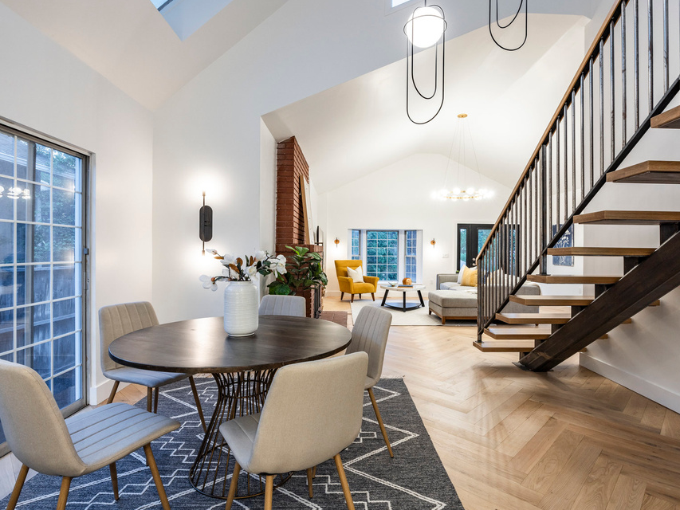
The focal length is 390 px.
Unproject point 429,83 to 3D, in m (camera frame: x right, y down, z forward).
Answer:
(1.11, -2.13, 4.77)

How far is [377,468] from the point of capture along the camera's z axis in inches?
83.7

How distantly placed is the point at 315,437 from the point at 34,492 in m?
1.60

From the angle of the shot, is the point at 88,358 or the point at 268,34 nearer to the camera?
the point at 88,358

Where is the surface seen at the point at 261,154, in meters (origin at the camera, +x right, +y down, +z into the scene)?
(-0.78, -1.00, 3.90)

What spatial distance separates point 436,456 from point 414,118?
5.33m

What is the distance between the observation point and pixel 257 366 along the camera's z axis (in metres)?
1.51

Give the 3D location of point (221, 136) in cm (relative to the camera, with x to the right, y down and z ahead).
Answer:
(-116, -116, 387)

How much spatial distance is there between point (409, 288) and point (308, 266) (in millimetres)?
3363

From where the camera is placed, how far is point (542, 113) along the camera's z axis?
6.17 metres

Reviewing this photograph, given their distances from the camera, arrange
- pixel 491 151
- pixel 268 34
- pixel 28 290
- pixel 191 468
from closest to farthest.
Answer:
pixel 191 468 < pixel 28 290 < pixel 268 34 < pixel 491 151

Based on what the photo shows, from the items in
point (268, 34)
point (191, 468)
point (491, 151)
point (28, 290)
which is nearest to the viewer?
point (191, 468)

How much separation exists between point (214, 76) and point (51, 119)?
65.4 inches

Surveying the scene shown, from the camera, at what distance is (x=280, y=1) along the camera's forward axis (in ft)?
12.2

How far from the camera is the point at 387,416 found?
278cm

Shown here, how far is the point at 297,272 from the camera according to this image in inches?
178

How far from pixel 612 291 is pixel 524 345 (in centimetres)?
146

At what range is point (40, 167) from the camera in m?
2.69

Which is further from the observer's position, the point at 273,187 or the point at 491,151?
the point at 491,151

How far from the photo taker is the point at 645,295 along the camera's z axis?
2.47 meters

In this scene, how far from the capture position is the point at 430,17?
2.42 metres

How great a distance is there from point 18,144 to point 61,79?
532mm
